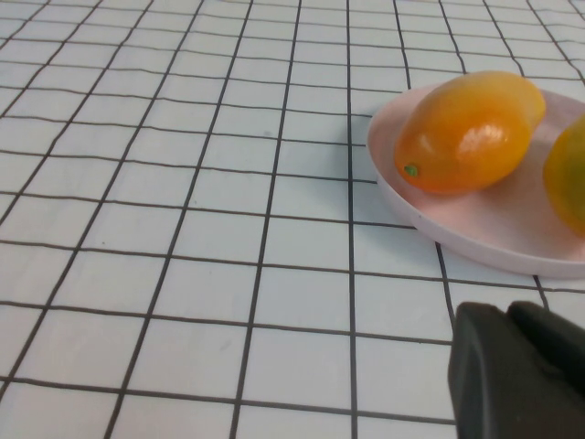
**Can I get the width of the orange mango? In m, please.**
roughly 0.065 metres

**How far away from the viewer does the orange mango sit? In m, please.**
roughly 0.294 metres

